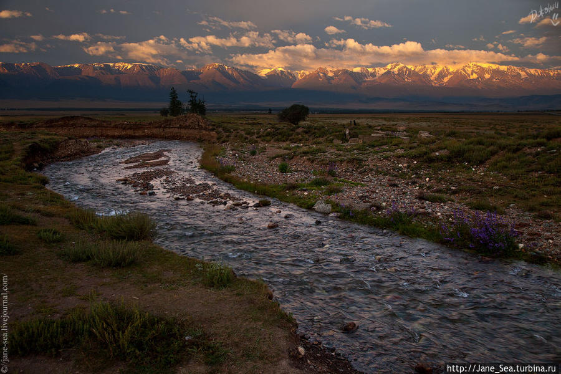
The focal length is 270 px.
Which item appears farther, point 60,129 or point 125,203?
point 60,129

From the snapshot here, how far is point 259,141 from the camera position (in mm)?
43969

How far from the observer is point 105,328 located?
15.6ft

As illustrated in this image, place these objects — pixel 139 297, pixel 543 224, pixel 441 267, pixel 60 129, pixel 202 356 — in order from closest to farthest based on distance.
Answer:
pixel 202 356
pixel 139 297
pixel 441 267
pixel 543 224
pixel 60 129

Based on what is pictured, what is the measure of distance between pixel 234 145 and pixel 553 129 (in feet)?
112

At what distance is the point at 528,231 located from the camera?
31.7 feet

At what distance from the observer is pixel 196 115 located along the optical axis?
64750 millimetres

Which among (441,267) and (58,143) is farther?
(58,143)

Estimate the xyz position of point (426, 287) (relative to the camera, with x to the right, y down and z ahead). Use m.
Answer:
(3.96, 2.73, 7.35)

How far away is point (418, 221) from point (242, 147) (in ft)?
99.0

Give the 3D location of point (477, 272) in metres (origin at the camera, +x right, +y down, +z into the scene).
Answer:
(5.82, 2.52, 8.03)

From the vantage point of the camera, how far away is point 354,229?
11.4 m

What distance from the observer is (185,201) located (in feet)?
50.9

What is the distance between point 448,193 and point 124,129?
2575 inches

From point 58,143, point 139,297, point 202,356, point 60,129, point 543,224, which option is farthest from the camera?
point 60,129

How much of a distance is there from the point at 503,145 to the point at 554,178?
18.8 feet

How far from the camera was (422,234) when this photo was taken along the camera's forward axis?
1052 centimetres

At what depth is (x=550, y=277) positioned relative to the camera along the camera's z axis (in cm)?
757

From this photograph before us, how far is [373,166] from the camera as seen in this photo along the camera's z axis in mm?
19828

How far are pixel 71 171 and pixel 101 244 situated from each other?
22414mm

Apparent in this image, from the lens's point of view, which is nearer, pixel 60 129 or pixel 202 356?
pixel 202 356

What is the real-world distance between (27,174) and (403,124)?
74.2 meters

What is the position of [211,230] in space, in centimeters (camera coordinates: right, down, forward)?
(-285, 182, 1123)
